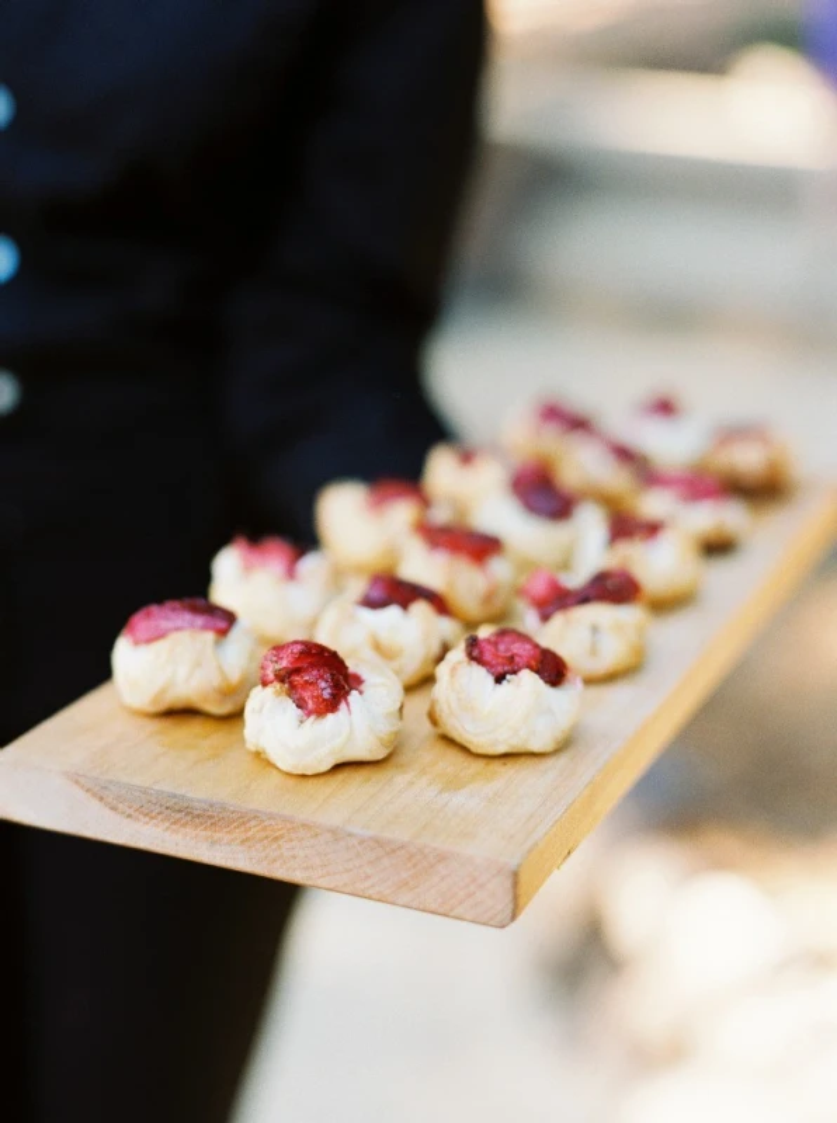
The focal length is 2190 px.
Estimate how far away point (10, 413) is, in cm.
73.0
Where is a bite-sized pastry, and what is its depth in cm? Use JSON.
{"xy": [322, 709], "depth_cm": 56.2}
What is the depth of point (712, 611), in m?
0.691
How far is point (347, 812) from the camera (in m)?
0.549
